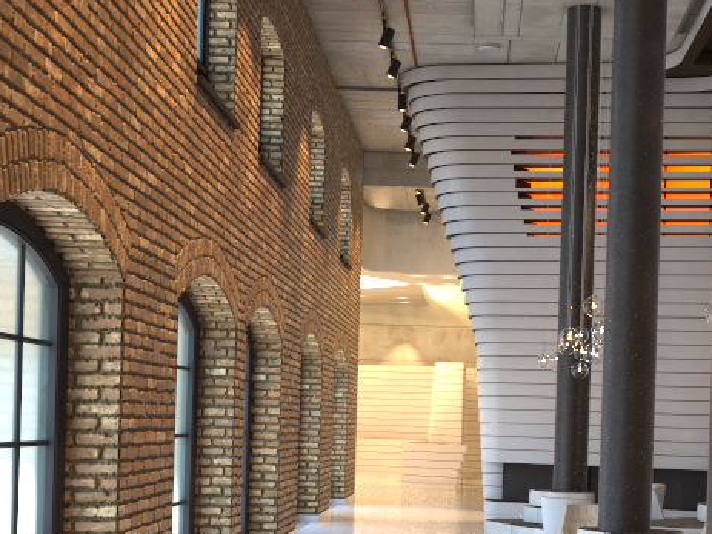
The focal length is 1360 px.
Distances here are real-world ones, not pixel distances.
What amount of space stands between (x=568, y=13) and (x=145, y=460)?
27.7 feet

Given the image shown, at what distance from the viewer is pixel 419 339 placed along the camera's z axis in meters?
38.8

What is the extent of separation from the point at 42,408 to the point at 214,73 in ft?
15.3

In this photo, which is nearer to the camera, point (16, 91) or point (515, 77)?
point (16, 91)

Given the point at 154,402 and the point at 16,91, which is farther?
the point at 154,402

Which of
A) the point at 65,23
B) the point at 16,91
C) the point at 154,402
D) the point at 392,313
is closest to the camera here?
the point at 16,91

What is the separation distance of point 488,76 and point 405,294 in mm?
18124

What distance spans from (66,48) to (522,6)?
896 centimetres

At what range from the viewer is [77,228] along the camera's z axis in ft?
25.1

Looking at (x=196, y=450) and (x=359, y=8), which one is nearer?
(x=196, y=450)

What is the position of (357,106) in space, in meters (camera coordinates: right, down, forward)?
(0.05, -2.39, 21.05)

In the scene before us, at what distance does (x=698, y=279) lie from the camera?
681 inches

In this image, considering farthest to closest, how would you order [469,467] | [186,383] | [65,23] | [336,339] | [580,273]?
[469,467] → [336,339] → [580,273] → [186,383] → [65,23]

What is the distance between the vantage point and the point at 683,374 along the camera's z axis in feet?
56.6

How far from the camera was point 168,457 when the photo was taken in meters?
9.35

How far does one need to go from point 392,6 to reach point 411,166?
8.50 metres

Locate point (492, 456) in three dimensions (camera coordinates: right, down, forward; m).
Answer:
(1.84, 2.55, 18.14)

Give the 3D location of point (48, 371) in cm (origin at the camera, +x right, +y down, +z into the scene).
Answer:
(-176, 61, 797)

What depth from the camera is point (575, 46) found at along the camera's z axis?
45.1ft

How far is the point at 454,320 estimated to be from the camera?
38743 millimetres

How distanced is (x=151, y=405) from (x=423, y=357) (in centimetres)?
3009

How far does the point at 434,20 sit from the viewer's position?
16.4m

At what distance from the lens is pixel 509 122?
18178 millimetres
